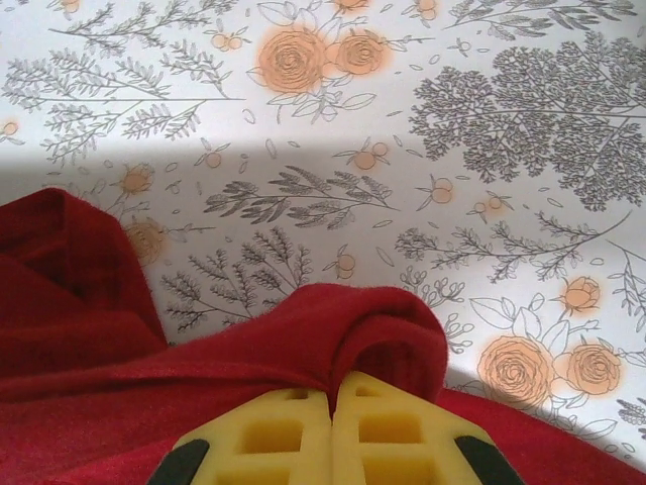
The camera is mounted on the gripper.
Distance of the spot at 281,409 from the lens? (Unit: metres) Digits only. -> 0.073
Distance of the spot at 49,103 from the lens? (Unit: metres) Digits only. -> 0.244
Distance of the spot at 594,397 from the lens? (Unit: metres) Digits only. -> 0.205
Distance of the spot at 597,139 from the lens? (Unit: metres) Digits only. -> 0.223
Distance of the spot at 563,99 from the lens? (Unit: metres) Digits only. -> 0.227
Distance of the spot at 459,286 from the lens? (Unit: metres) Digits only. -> 0.216
